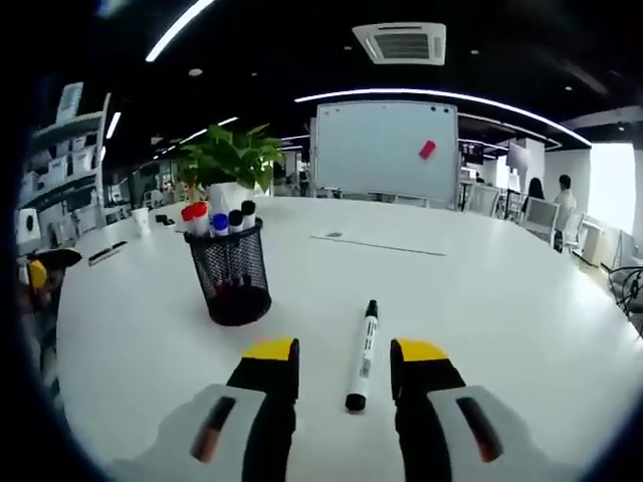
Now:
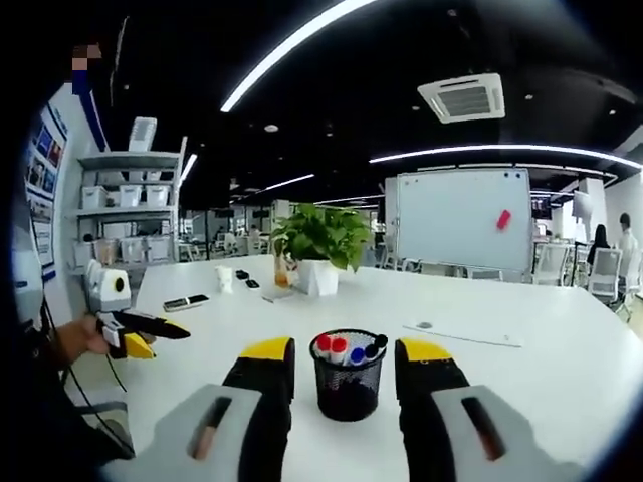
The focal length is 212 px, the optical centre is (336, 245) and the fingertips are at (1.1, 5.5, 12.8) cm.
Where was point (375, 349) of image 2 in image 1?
[242, 215]
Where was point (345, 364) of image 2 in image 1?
[211, 235]
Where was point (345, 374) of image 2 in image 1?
[221, 257]
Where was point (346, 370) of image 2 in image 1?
[215, 244]
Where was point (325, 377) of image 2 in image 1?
[205, 271]
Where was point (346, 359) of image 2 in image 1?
[211, 230]
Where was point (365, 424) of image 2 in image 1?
[260, 327]
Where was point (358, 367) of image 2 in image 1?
[225, 238]
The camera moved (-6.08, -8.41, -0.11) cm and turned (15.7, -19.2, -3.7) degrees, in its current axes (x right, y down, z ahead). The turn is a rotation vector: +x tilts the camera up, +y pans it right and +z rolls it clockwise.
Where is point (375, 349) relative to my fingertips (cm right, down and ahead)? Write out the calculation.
Same point in image 1: (242, 215)
Lens distortion: too large to triangulate
Depth by eye ≈ 19.1 cm
Right of the camera ≈ 3.9 cm
Down from the camera ≈ 10.4 cm
From the fingertips = (right, down, depth) - fingertips = (3.9, 10.4, 19.1) - (1.1, 5.5, 12.8) = (2.8, 4.9, 6.3) cm
Between the fingers? no
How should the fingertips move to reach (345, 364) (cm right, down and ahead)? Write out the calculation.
Same point in image 1: (211, 235)
Lens distortion: too large to triangulate
Depth by eye ≈ 18.9 cm
Right of the camera ≈ 0.9 cm
Down from the camera ≈ 11.9 cm
From the fingertips = (right, down, depth) - fingertips = (0.9, 11.9, 18.9) - (1.1, 5.5, 12.8) = (-0.2, 6.4, 6.1) cm
Between the fingers? no
